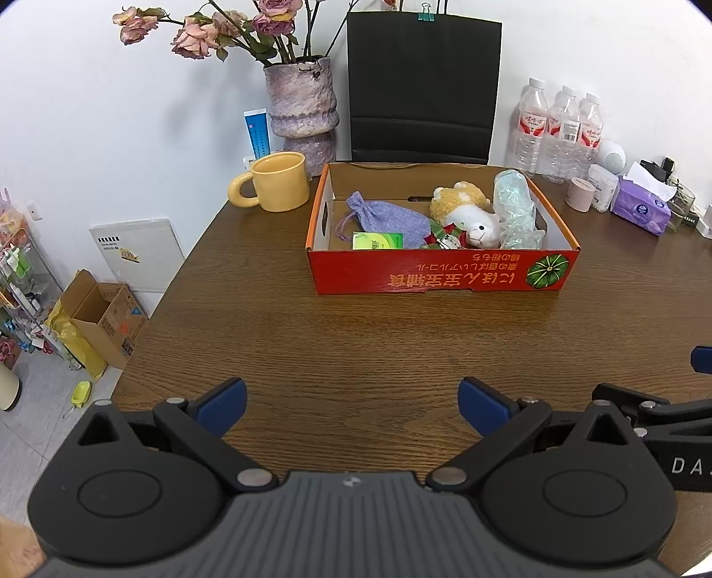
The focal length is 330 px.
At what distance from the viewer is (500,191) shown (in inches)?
15.12

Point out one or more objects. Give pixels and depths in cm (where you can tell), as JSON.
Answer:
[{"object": "red-green ornament", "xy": [443, 235], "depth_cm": 40.5}, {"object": "iridescent plastic bag", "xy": [515, 209], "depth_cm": 37.7}, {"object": "yellow mug", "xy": [276, 180], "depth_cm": 50.5}, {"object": "green packet", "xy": [378, 241]}, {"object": "black paper bag", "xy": [422, 88], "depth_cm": 46.8}, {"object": "purple drawstring pouch", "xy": [382, 215], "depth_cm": 47.6}]

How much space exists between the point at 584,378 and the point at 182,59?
37.13 inches

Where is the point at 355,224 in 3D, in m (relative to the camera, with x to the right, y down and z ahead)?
(0.004, -0.113, 0.496)

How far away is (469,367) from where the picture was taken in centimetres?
32.1

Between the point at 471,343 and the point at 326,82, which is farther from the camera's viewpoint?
the point at 326,82

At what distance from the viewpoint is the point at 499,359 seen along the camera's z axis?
1.067 ft

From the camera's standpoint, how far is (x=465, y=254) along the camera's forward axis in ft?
1.13

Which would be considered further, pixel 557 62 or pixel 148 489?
pixel 557 62

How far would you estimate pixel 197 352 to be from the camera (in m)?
0.35

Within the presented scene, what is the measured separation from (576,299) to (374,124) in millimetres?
433

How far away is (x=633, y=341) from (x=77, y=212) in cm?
154.8

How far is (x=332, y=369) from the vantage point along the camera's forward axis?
0.33 m

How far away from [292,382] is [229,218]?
14.09 inches

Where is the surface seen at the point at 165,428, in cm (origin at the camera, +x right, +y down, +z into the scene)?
(-5.2, 3.6, 7.7)

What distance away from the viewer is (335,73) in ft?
1.84

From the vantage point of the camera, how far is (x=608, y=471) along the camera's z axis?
4.7cm

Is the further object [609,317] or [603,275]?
[603,275]
